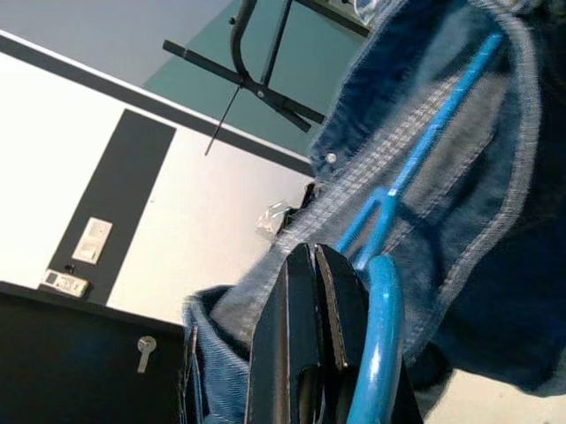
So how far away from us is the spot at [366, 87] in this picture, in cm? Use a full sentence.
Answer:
Relative to the camera, the spot at [366, 87] sits at a depth of 23.3 cm.
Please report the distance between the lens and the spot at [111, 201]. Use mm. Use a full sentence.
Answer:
The spot at [111, 201] appears at a camera distance of 1312 mm.
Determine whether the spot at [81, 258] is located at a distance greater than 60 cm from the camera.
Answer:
Yes
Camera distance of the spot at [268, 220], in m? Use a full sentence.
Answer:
From the viewpoint of this photo, the spot at [268, 220] is 1.382 m away.
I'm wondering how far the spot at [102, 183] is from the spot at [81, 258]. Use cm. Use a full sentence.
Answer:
The vector from the spot at [81, 258] to the spot at [102, 183] has a length of 28.0 cm.
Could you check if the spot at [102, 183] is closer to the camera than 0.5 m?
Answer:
No
